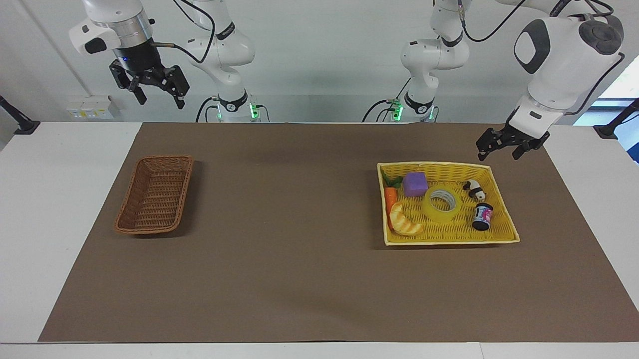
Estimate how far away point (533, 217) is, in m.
1.000
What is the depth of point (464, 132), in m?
1.218
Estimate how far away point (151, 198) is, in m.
1.014
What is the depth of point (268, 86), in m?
1.855
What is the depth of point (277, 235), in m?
0.953
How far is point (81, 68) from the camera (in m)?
1.731
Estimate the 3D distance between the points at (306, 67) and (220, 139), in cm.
80.6
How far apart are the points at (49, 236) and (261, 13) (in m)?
1.263
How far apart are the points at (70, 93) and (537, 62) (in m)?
2.319
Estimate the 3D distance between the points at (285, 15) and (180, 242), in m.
1.191
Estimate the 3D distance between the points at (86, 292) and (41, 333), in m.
0.123
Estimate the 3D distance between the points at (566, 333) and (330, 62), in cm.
153.9
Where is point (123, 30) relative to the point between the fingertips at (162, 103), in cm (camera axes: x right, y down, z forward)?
2.7, -8.0, -18.3
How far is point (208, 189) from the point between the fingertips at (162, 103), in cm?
40.4
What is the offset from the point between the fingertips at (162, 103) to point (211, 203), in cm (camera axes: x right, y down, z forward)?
0.3, 25.4, 31.4
